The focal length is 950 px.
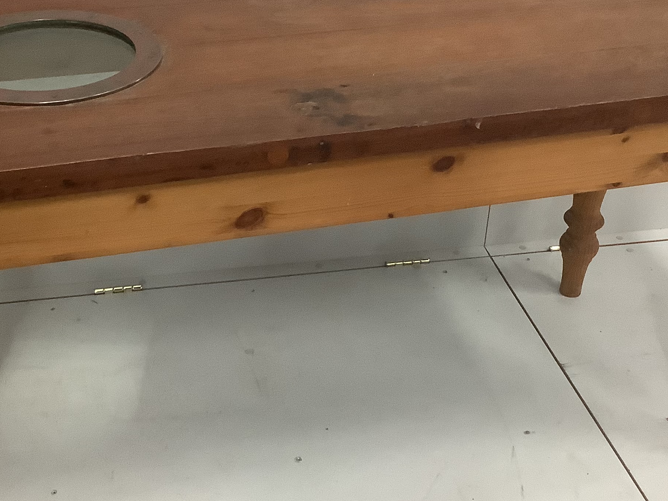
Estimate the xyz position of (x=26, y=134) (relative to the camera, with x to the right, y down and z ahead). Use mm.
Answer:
(-333, -125, 1009)

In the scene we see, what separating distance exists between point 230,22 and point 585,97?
0.48 metres

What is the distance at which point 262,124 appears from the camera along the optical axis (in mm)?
1034

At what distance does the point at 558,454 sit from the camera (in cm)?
155

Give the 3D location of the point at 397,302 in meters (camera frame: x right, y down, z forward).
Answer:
(0.12, 0.10, 1.86)

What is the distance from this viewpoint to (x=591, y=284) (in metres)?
1.93

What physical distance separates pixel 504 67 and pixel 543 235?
36.7 inches

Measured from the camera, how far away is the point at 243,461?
1.51 metres

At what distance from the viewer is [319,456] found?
5.01ft

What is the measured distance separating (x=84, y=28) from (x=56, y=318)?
0.71 m

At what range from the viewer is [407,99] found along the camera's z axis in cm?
109

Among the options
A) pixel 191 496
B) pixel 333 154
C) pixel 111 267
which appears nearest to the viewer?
pixel 333 154

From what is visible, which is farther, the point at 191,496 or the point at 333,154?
the point at 191,496

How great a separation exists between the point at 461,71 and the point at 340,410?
2.23 ft

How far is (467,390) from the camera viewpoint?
1.66 m

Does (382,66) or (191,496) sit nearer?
(382,66)

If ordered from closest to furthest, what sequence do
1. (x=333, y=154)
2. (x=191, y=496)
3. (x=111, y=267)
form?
(x=333, y=154), (x=191, y=496), (x=111, y=267)

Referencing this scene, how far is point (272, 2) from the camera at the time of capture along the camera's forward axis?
133 centimetres

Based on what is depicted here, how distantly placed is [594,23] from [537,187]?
0.28 m

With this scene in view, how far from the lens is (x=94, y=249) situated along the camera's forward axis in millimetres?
1047

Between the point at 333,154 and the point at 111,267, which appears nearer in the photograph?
the point at 333,154

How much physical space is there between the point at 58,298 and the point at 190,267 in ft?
0.87

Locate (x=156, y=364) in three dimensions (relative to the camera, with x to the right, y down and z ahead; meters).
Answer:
(-0.32, 0.20, 1.69)
